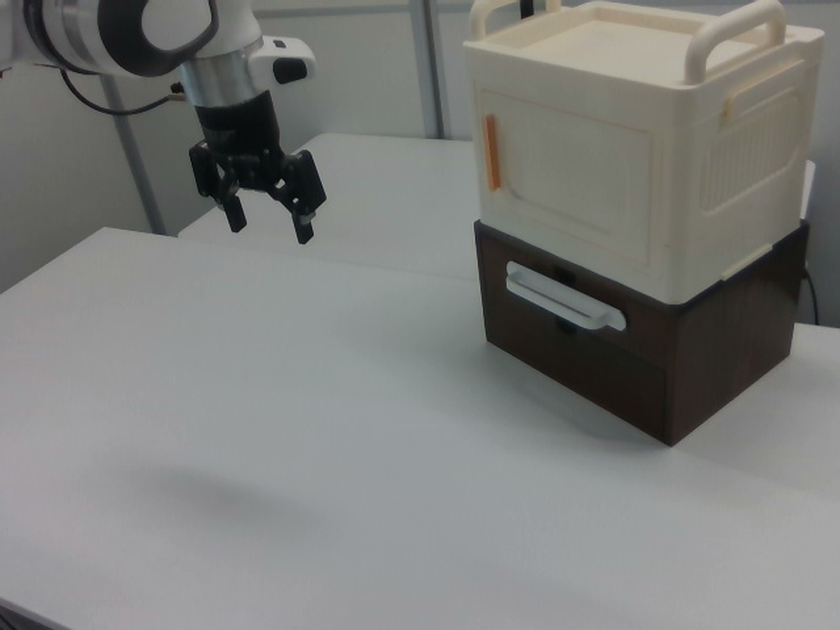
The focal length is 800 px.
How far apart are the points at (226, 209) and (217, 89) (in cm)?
17.0
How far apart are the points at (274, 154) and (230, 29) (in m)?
0.133
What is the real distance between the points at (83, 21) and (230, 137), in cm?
17.9
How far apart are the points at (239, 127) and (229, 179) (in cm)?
8.2
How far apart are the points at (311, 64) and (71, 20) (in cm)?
22.0
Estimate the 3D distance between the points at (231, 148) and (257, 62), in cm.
9.1
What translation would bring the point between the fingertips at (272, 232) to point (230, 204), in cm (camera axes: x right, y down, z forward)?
-4.6, -3.2, -0.6
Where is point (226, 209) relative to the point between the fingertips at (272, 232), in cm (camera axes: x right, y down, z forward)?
-5.0, -2.6, -0.8
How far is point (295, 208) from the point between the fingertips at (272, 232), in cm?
7.2
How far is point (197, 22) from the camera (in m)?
0.673
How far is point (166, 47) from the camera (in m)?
0.657
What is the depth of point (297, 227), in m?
0.855
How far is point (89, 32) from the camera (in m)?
0.637
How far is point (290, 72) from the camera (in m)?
0.771
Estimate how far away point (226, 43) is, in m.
0.728
